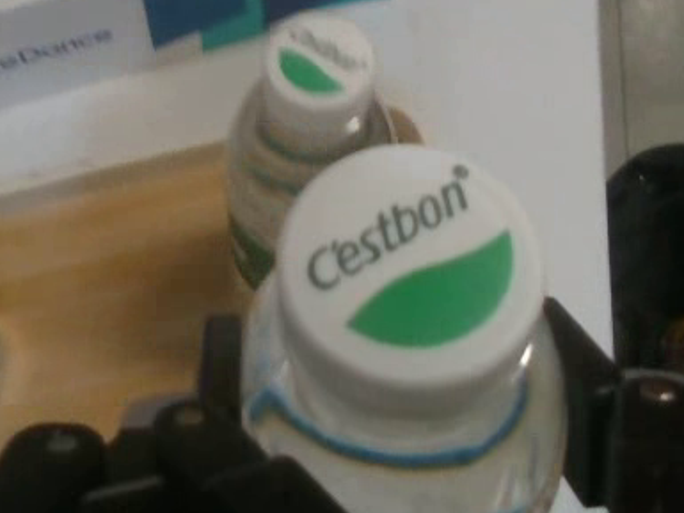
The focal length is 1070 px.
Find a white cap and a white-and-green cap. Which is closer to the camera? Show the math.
White cap: at (407, 272), depth ≈ 14.5 cm
White-and-green cap: at (320, 55), depth ≈ 30.5 cm
Compare the depths: 14.5 < 30.5
Closer to the camera: white cap
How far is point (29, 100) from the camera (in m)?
0.523
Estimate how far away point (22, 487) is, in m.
0.121
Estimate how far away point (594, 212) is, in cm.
48.2
